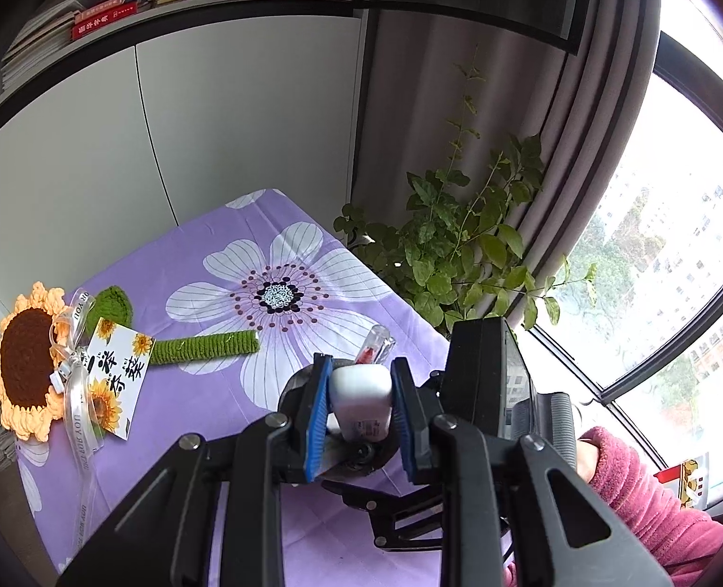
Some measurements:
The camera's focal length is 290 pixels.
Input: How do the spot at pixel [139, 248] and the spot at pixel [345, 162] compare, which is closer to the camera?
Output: the spot at pixel [139, 248]
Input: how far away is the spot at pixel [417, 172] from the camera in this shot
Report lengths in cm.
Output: approx. 74.2 cm
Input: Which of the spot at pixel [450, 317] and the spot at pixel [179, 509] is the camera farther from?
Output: the spot at pixel [450, 317]
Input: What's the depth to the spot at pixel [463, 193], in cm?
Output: approx. 58.2 cm
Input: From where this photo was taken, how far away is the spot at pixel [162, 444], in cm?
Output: approx. 19.7 cm
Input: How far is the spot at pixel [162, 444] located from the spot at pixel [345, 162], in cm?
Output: approx. 83.2 cm
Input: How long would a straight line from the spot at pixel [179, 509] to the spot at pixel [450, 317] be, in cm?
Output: approx. 61.7 cm
